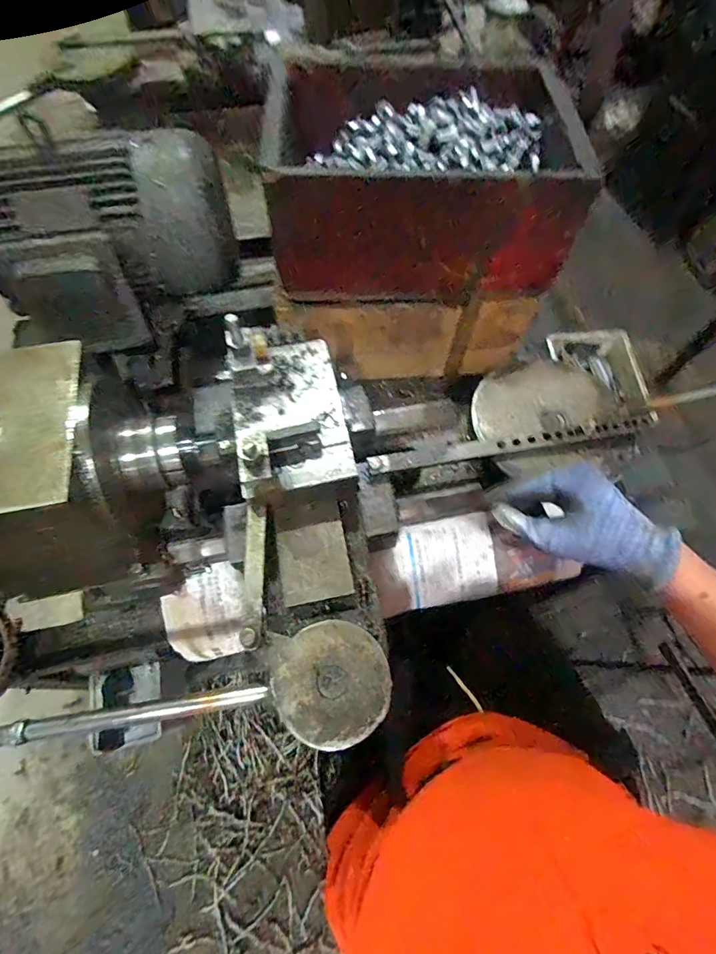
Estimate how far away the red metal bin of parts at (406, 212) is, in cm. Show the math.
Opposite edges: (262, 179), (602, 179)
Real span ~ 42.4 cm
Apparent span = 602 - 262 = 340 px
Focal length ~ 450 px
Depth = focal length * real span / apparent span = 450 * 42.4 / 340 = 56.1 cm
